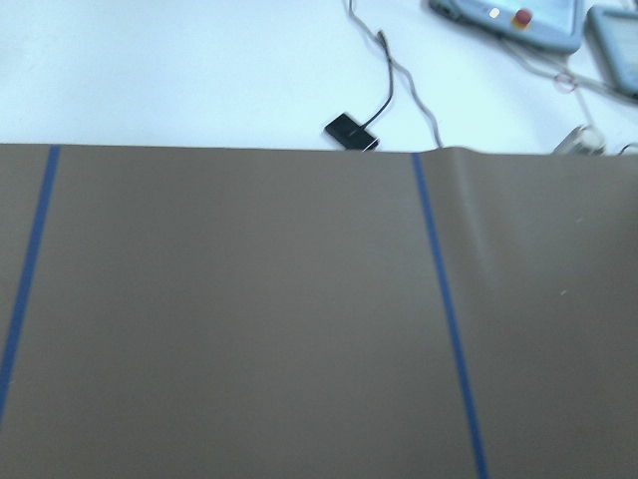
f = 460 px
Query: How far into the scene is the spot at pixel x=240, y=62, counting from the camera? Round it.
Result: 63 centimeters
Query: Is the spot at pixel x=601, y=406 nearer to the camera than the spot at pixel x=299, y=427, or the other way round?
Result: the spot at pixel x=299, y=427
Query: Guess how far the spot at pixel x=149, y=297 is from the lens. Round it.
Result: 44 centimeters
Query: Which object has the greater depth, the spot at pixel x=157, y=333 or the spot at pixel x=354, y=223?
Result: the spot at pixel x=354, y=223
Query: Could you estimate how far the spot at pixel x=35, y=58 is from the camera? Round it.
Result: 56 centimeters
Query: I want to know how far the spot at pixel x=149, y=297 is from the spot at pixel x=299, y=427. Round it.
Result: 18 centimeters
